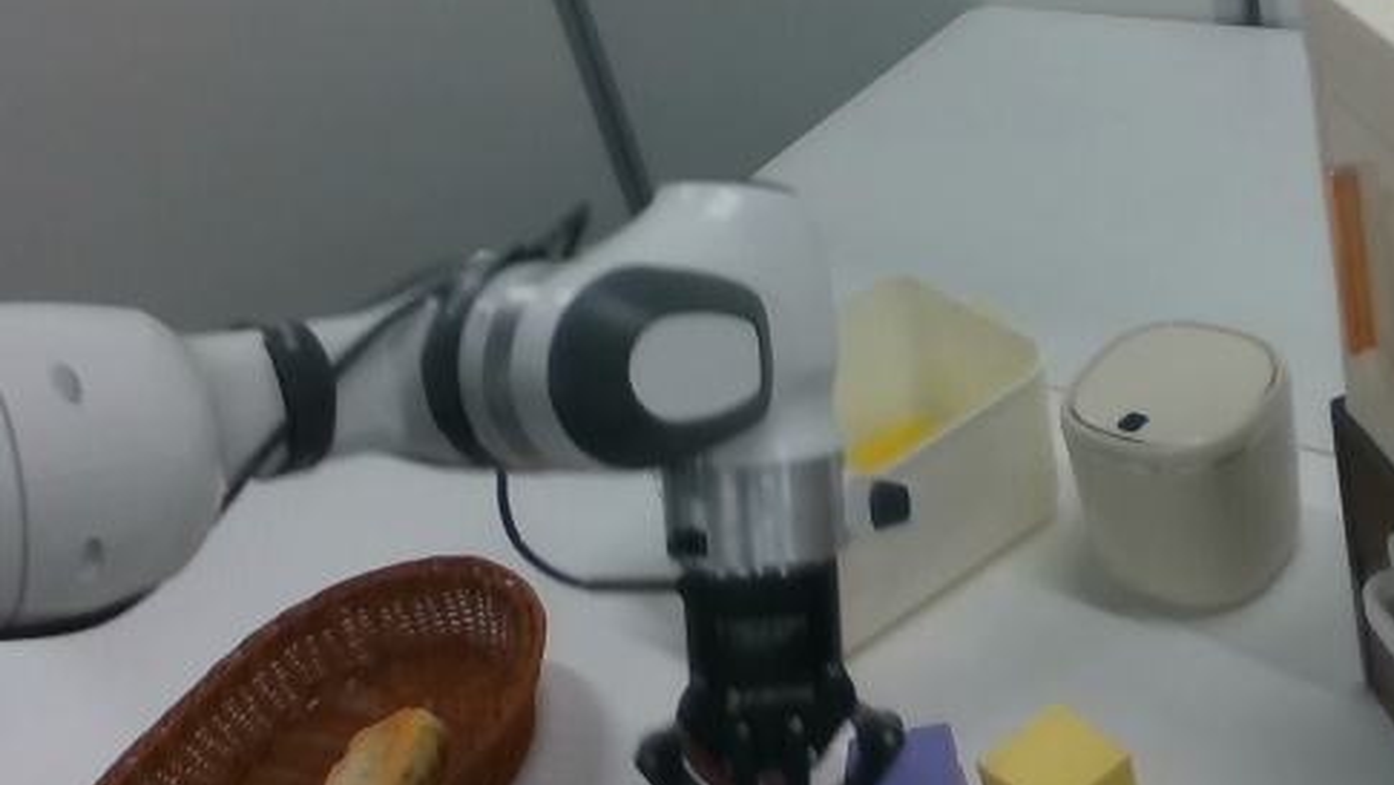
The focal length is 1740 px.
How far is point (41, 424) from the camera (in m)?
0.531
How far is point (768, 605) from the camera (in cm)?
79.8
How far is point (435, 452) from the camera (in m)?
0.786
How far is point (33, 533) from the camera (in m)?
0.535
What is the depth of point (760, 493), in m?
0.787
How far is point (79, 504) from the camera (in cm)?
53.7
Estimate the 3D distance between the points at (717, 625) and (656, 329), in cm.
16.1
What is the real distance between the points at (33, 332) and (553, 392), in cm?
20.4
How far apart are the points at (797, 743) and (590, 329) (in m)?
0.239
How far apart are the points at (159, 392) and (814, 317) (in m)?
0.309
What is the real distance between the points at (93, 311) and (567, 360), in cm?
18.2
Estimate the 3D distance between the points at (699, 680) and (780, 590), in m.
0.060
